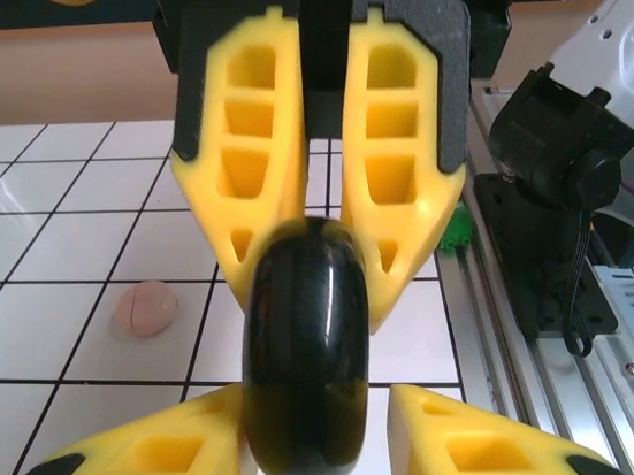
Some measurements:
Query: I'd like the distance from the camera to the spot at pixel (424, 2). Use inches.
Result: 3.9 in.
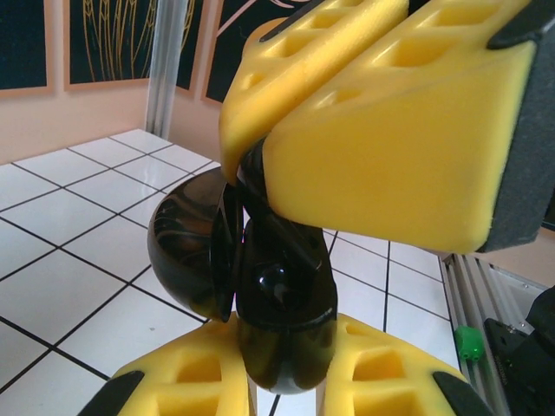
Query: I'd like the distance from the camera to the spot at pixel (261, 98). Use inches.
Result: 2.5 in.
